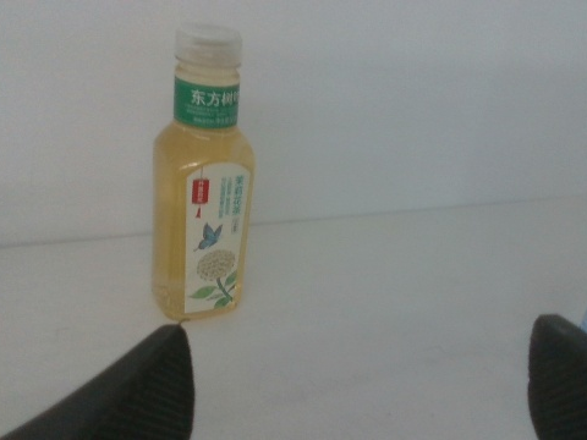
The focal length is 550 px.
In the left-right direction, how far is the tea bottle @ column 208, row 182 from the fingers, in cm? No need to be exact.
Left by 9 centimeters
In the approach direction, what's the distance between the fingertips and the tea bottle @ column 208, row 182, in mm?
Roughly 247 millimeters
